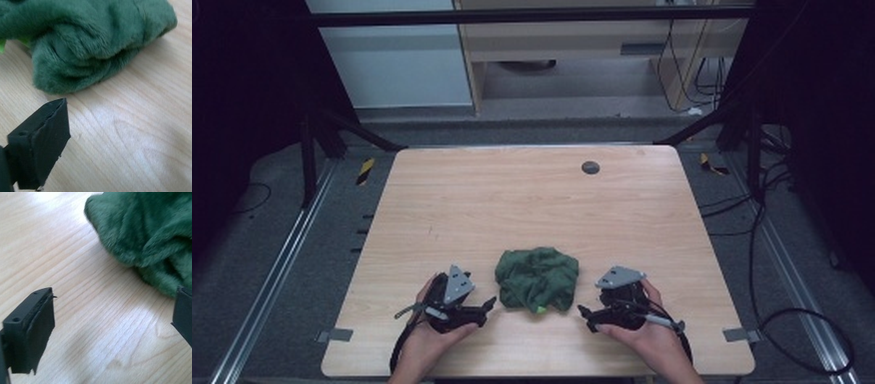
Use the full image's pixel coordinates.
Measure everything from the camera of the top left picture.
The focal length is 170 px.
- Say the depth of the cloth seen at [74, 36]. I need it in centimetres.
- about 10.2 cm
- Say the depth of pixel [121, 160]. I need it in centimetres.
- about 11.3 cm
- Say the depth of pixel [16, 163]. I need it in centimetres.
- about 6.6 cm
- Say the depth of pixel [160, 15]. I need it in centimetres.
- about 11.1 cm
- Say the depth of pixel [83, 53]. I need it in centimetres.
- about 10.4 cm
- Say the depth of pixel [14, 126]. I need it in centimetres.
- about 13.1 cm
